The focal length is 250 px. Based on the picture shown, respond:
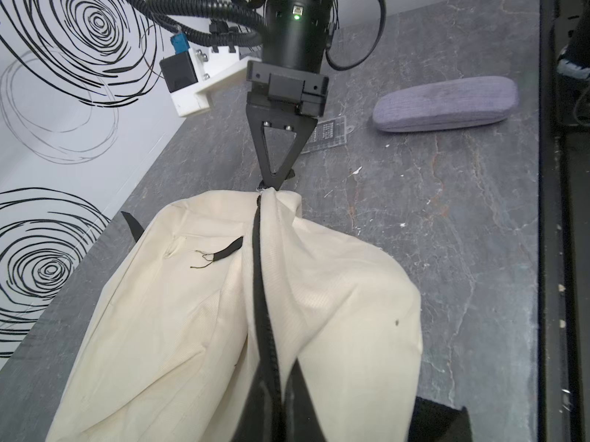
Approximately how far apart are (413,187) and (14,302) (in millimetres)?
741

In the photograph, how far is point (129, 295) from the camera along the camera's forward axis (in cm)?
30.1

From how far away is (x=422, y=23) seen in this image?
49.5 cm

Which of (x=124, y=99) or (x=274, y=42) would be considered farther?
(x=124, y=99)

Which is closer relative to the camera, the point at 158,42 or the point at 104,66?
the point at 104,66

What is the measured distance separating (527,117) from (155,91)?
29.44 inches

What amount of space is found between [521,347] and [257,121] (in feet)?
0.928

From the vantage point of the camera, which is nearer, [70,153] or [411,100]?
[411,100]

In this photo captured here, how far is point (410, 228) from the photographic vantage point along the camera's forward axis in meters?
0.294

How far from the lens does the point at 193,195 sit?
0.475 metres

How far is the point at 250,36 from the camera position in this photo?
205 millimetres

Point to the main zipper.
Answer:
(261, 287)

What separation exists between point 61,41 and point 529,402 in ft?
2.749

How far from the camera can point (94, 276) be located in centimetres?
45.3

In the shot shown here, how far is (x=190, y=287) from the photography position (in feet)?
0.914

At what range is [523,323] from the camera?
21.9 cm

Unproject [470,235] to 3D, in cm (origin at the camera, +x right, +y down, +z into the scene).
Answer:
(18.0, 1.5, 26.8)

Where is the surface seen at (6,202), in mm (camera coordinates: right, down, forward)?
(-546, -33, 431)
